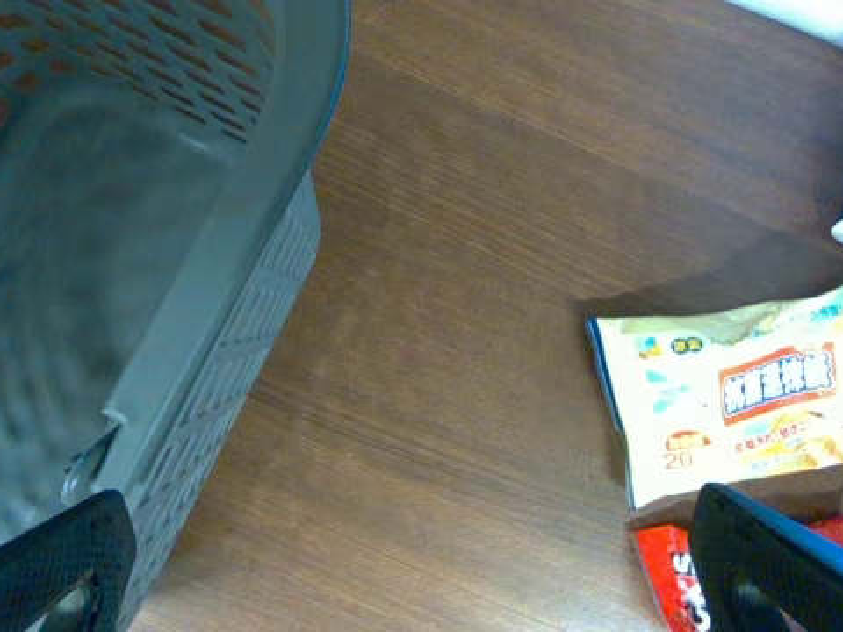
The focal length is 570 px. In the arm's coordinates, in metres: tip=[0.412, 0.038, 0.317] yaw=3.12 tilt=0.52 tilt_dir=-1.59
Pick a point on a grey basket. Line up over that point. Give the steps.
Grey basket: pixel (88, 132)
Spot straight below the gripper: (413, 391)
Gap right in the picture ≈ -0.234 m
Gap up in the picture ≈ 0.182 m
Picture right, in the arm's axes = (cos(yaw), sin(yaw)) = (cos(3.12), sin(3.12)) = (-1.000, 0.022)
Picture up, in the arm's axes = (-sin(yaw), cos(yaw)) = (-0.022, -1.000)
Move = gap right * picture right + gap up * picture up = -0.234 * (-1.000, 0.022) + 0.182 * (-0.022, -1.000) = (0.230, -0.187) m
Target = tip + move = (0.412, 0.038) + (0.230, -0.187) = (0.642, -0.149) m
Length of the move = sqrt(0.230^2 + (-0.187)^2) = 0.296 m
Already lined up (within 0.02 m)? 0.296 >= 0.02, so no
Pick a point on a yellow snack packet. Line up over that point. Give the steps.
Yellow snack packet: pixel (778, 387)
Spot straight below the gripper: (413, 391)
Gap right in the picture ≈ 0.248 m
Gap up in the picture ≈ 0.007 m
Picture right, in the arm's axes = (cos(yaw), sin(yaw)) = (cos(3.12), sin(3.12)) = (-1.000, 0.022)
Picture up, in the arm's axes = (-sin(yaw), cos(yaw)) = (-0.022, -1.000)
Move = gap right * picture right + gap up * picture up = 0.248 * (-1.000, 0.022) + 0.007 * (-0.022, -1.000) = (-0.248, -0.002) m
Target = tip + move = (0.412, 0.038) + (-0.248, -0.002) = (0.164, 0.036) m
Length of the move = sqrt((-0.248)^2 + (-0.002)^2) = 0.248 m
Already lined up (within 0.02 m)? 0.248 >= 0.02, so no
